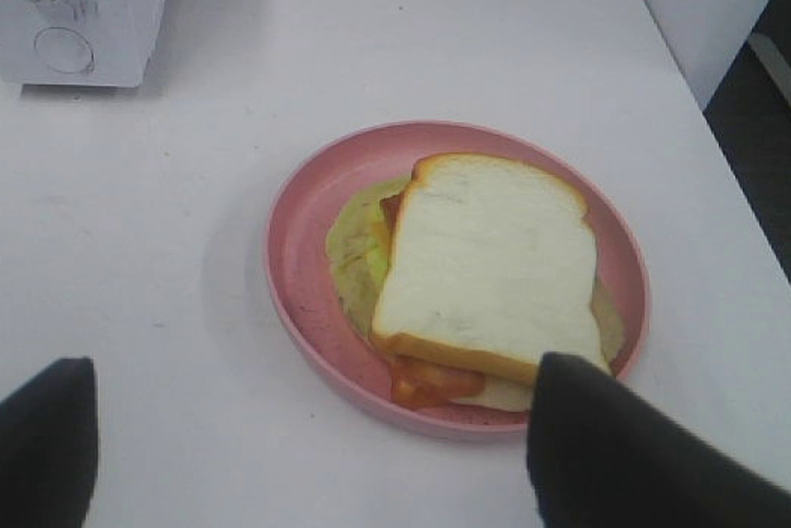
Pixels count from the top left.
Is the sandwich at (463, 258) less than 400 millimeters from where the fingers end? yes
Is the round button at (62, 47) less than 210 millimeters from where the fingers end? no
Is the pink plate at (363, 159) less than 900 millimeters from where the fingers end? yes
